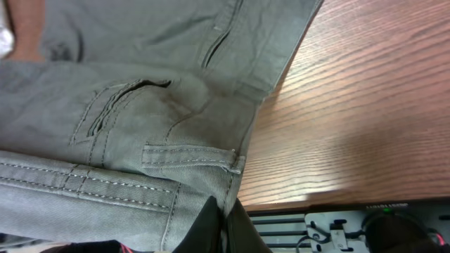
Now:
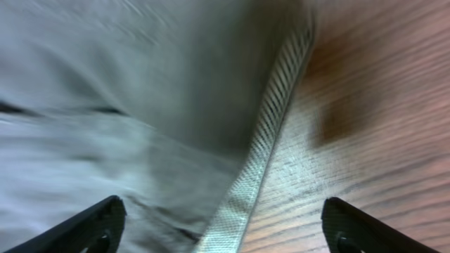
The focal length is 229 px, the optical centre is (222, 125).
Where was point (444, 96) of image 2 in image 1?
[368, 20]
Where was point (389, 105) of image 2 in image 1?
[350, 22]
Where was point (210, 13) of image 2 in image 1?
out of view
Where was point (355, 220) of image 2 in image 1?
on the gripper
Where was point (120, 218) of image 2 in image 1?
on the gripper
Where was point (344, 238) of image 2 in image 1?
on the gripper
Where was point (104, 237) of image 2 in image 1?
on the gripper
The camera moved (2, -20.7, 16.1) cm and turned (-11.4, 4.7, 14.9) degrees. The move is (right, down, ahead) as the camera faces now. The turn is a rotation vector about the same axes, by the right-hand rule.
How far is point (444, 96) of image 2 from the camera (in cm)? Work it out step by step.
Same point in image 1: (368, 20)
Lens distortion: small
With the camera's turn undone = (368, 20) rotated by (11.4, -4.7, -14.9) degrees = (320, -71)
Disparity in y = -71 - 96 = -167 px
Pixels from centre = -71 - 125 = -196 px
Depth = (focal length · move down - pixels from centre · move ahead) / disparity = (229 · (-20.7) - (-196) · 16.1) / (-167) = (-4740.3 - (-3155.6)) / (-167) = -1584.7 / (-167) = 9.5 cm
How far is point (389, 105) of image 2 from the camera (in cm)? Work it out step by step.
Same point in image 1: (350, 22)
Lens distortion: small
With the camera's turn undone = (350, 22) rotated by (11.4, -4.7, -14.9) degrees = (302, -65)
Disparity in y = -65 - 105 = -170 px
Pixels from centre = -65 - 125 = -190 px
Depth = (focal length · move down - pixels from centre · move ahead) / disparity = (229 · (-20.7) - (-190) · 16.1) / (-170) = (-4740.3 - (-3059)) / (-170) = -1681.3 / (-170) = 9.9 cm
